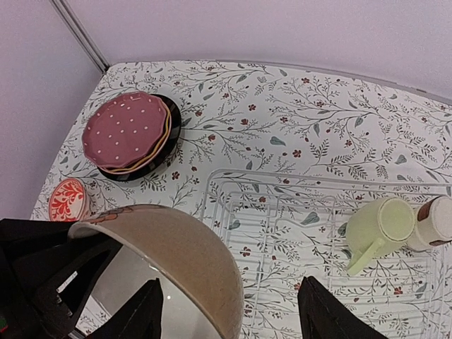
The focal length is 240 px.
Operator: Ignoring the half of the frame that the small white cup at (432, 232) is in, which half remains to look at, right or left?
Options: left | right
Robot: left
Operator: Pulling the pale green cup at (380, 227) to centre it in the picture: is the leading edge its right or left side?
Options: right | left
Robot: left
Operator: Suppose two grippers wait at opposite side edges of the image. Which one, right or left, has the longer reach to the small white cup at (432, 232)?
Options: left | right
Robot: left
